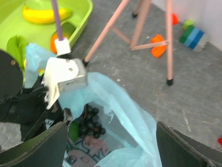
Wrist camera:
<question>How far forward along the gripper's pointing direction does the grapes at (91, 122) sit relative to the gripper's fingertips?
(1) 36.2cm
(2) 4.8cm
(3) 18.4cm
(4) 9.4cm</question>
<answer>(3)</answer>
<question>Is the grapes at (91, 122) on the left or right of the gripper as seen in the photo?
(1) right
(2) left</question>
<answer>(2)</answer>
